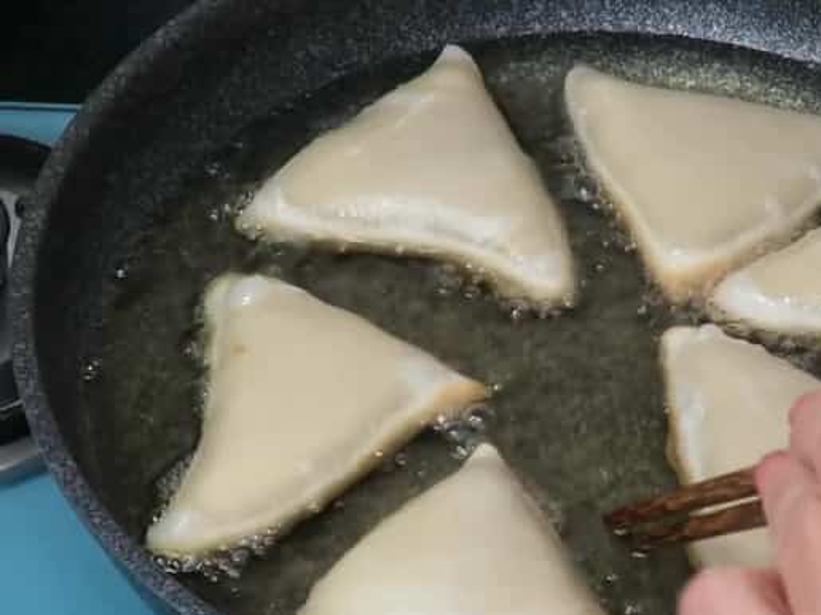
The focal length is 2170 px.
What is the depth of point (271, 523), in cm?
69.2
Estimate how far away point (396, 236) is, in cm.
76.3
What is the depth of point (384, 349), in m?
0.726
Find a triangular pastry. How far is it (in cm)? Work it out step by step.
Position in the image: (426, 187)
Edge pixels: (289, 161), (557, 212)
Span in pixels = √((557 − 289)² + (212 − 161)²) = 273 px
True span ≈ 9.6 cm
Distance = focal length × true span ÷ span in pixels = 2170 × 9.6 ÷ 273 = 76.3 cm
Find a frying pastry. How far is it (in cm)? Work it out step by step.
Position in the image: (294, 411)
Edge pixels: (147, 542), (383, 332)
Span in pixels = √((383 − 147)² + (542 − 332)²) = 316 px
True span ≈ 10.4 cm
Distance = focal length × true span ÷ span in pixels = 2170 × 10.4 ÷ 316 = 71.4 cm
